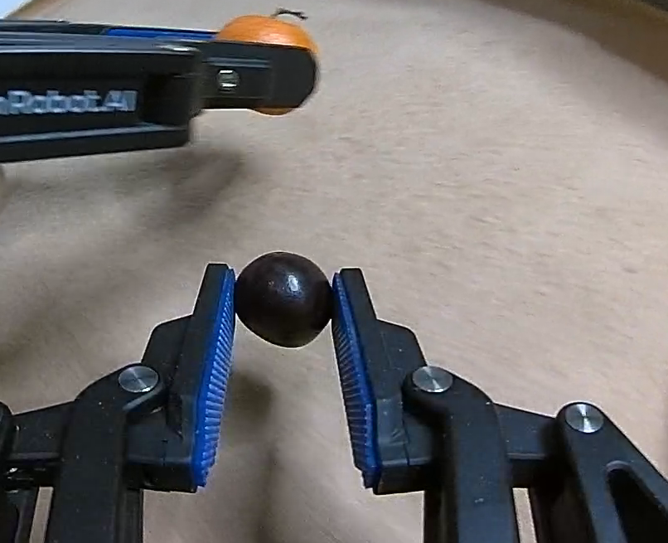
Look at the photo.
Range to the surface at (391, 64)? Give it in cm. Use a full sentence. The range from the camera to the surface at (391, 64) is 21.9 cm.
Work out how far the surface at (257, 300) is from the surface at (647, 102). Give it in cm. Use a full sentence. Between the surface at (257, 300) and the surface at (647, 102), the distance is 19.1 cm.
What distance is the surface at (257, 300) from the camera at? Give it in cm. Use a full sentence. In camera coordinates, the surface at (257, 300) has a depth of 11.7 cm.
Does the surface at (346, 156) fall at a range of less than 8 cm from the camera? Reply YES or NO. NO
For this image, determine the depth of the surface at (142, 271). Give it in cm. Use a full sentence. The photo places the surface at (142, 271) at a depth of 18.2 cm.
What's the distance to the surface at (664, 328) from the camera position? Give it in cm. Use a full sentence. The surface at (664, 328) sits 14.8 cm from the camera.
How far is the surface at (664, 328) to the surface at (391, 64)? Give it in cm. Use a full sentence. The real-world distance between the surface at (664, 328) and the surface at (391, 64) is approximately 16.2 cm.
